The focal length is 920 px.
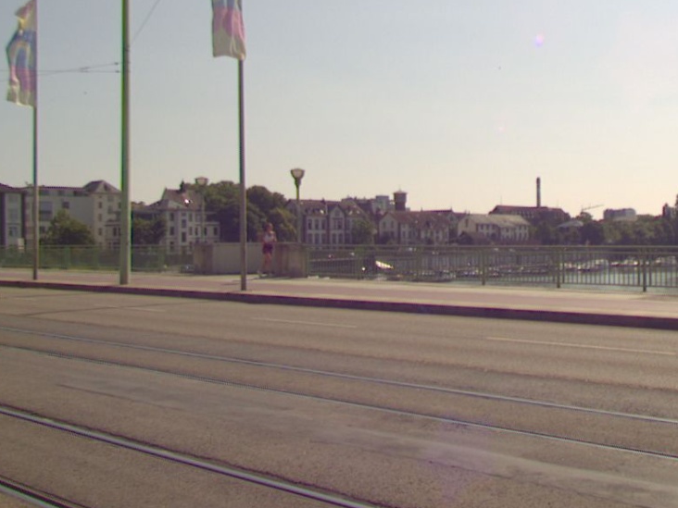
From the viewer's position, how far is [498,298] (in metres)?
20.7

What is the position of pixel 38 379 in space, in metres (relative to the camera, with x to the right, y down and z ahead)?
(-2.94, 1.21, 9.64)

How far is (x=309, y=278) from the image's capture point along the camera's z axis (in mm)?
30002

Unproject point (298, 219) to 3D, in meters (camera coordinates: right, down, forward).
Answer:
(-1.24, -1.07, 30.30)

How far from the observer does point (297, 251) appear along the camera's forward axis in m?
30.1

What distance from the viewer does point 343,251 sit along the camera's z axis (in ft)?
94.2

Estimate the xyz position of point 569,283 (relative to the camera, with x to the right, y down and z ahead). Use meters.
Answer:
(5.77, 0.72, 22.69)

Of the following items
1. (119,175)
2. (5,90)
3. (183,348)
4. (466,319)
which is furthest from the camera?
(5,90)

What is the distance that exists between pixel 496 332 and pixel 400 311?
16.2 ft

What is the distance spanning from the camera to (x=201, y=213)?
34305 mm

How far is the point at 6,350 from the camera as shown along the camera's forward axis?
12827 millimetres

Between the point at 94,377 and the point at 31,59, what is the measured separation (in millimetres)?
26207

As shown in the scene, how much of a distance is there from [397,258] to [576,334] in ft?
41.3

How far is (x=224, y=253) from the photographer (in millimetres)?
33580

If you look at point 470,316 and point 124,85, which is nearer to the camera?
point 470,316

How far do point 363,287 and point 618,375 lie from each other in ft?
54.4

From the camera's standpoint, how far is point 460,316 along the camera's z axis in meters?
18.4

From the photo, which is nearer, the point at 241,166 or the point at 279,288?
the point at 241,166

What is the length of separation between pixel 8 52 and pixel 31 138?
2.92 m

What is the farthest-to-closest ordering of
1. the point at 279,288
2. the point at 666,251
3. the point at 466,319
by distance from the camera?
the point at 279,288 > the point at 666,251 > the point at 466,319

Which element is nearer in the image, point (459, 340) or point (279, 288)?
point (459, 340)

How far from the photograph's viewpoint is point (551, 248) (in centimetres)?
2289

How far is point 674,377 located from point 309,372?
384cm
